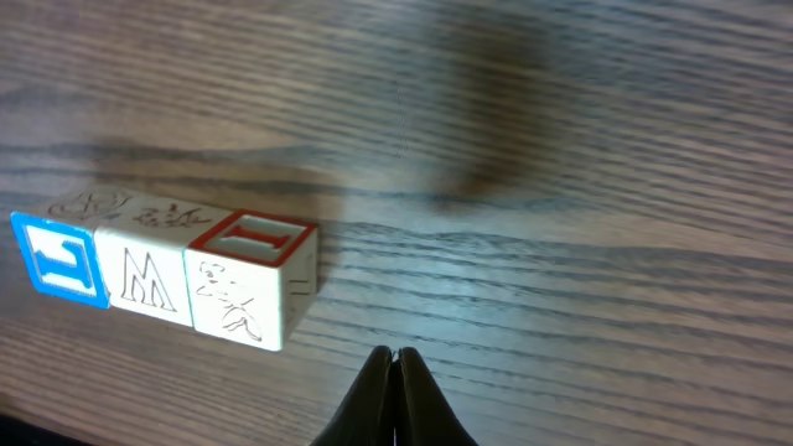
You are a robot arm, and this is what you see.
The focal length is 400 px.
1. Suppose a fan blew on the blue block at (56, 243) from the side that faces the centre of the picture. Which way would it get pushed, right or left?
left
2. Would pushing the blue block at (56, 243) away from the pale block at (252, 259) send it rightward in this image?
no
